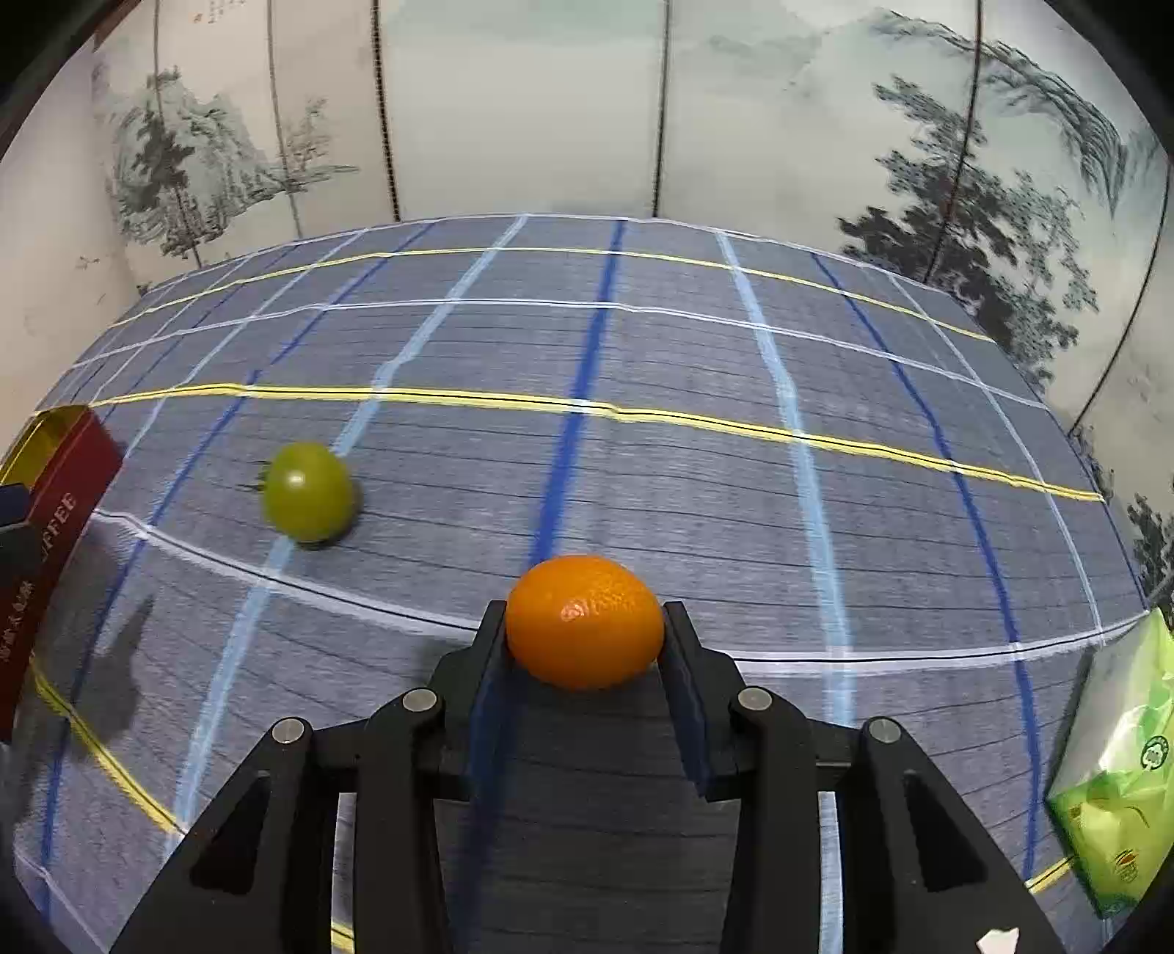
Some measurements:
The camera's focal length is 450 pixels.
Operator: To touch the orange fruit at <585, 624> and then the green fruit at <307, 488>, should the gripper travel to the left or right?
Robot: left
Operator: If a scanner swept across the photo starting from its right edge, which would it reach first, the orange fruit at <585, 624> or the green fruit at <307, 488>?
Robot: the orange fruit
